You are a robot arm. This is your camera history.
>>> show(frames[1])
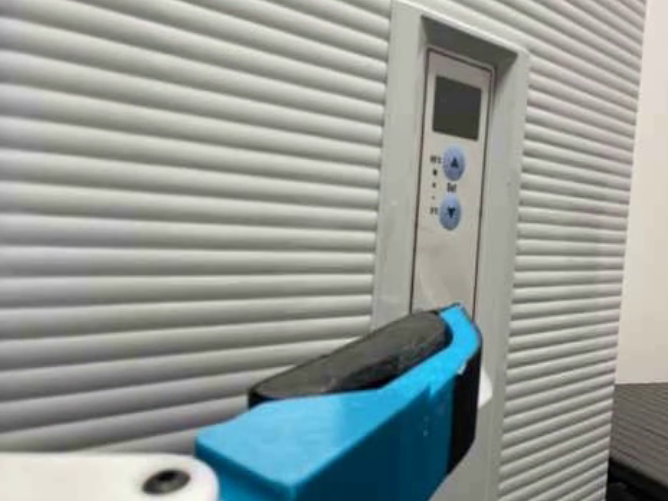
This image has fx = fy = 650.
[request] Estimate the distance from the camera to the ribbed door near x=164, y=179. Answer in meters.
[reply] Around 0.174m.
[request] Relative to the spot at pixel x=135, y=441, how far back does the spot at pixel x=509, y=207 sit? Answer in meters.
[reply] Around 0.092m.
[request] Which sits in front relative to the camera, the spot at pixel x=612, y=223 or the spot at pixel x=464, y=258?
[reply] The spot at pixel x=464, y=258.
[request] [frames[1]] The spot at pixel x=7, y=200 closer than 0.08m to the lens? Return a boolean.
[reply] False
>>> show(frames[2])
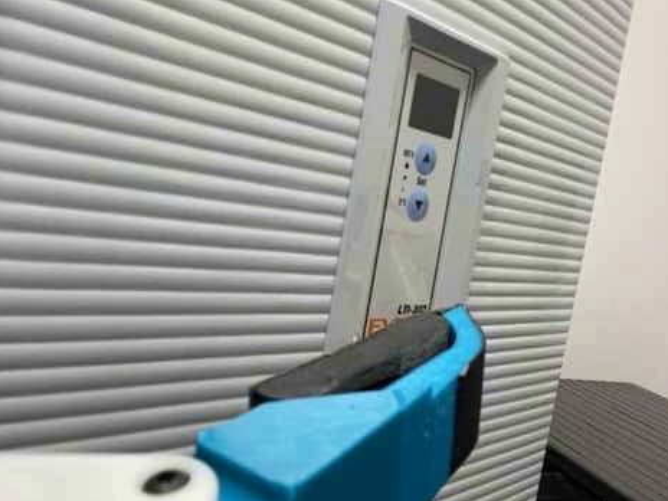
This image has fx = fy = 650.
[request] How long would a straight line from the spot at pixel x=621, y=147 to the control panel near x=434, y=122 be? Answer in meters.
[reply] Around 0.584m.
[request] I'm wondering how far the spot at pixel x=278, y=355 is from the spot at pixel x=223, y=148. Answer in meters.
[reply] Around 0.074m.
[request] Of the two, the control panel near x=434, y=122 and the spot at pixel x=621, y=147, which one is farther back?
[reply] The spot at pixel x=621, y=147.
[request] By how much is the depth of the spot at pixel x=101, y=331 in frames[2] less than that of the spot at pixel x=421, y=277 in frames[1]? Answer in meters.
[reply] 0.054m.
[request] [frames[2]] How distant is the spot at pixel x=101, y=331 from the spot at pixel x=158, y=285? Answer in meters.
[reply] Around 0.020m.
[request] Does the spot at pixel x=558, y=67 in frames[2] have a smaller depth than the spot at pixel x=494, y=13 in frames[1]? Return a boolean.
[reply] False
